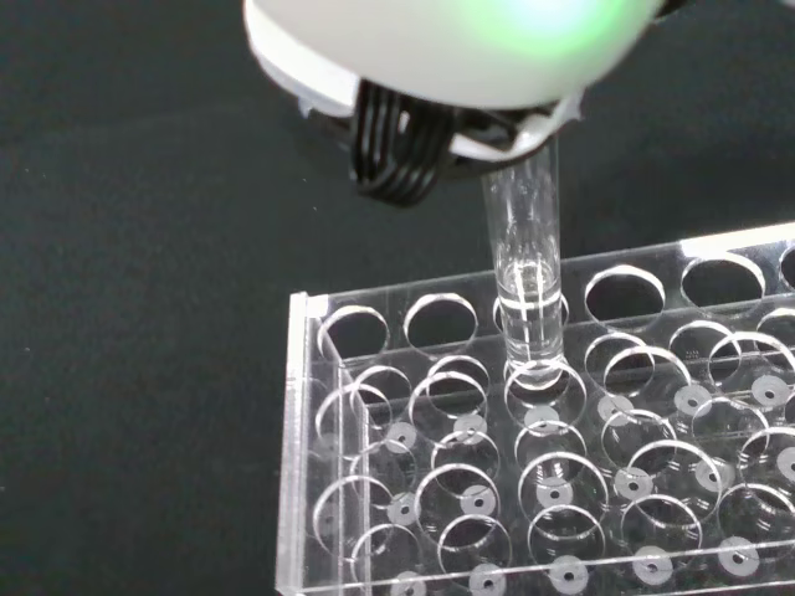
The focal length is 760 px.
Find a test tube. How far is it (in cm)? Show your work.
Pixel: (519, 193)
Edges: (493, 255), (559, 253)
Span in pixels = sqrt((559 - 493)**2 + (255 - 253)**2) = 66 px
Actual span ~ 1.5 cm
Depth = focal length * actual span / span in pixels = 760 * 1.5 / 66 = 17.3 cm
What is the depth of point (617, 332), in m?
0.200
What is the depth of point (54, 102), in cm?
41.2
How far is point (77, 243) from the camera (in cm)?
34.7
